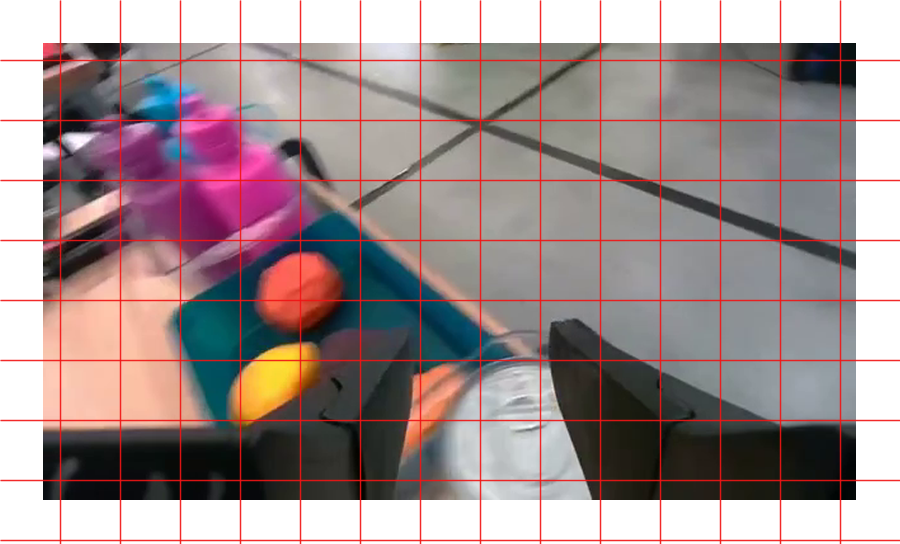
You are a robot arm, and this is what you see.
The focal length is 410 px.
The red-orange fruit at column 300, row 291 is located 29.0cm from the end effector's fingertips.
